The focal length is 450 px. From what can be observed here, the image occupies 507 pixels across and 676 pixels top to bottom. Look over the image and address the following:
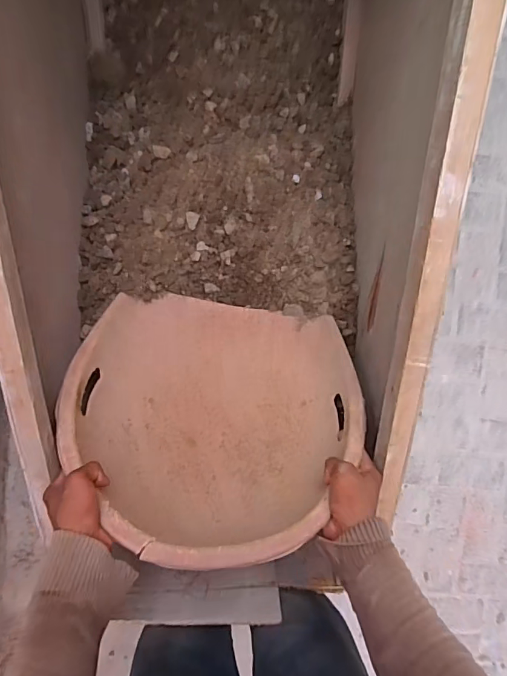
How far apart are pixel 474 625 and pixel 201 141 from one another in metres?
1.466

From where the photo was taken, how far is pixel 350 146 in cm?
83.4

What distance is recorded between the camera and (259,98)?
769 mm

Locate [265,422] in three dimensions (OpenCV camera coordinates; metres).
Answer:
(0.021, 0.141, 0.745)

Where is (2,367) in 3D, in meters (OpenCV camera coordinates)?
(-0.272, 0.032, 0.485)

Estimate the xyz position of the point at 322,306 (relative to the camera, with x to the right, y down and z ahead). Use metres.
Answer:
(0.120, -0.055, 0.782)

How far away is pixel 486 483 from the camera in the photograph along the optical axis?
4.227 ft

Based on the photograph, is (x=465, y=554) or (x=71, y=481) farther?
(x=465, y=554)

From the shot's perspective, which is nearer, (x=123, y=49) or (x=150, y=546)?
(x=150, y=546)

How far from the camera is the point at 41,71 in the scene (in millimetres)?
614

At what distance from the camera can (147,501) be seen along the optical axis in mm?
643

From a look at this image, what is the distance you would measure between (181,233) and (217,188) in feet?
0.322

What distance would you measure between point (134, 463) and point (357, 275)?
1.634 feet

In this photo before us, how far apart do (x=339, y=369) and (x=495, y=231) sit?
0.813 metres

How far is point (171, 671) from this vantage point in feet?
2.084

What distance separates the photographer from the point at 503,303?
1.256 metres

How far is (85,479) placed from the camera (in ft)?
1.678

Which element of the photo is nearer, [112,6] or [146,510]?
[146,510]

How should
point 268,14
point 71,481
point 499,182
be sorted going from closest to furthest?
point 71,481 → point 268,14 → point 499,182

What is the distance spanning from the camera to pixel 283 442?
72.9 centimetres

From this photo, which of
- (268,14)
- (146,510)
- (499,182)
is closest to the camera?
(146,510)

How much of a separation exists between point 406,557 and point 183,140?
1.227 m

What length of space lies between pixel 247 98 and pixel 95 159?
0.281 m
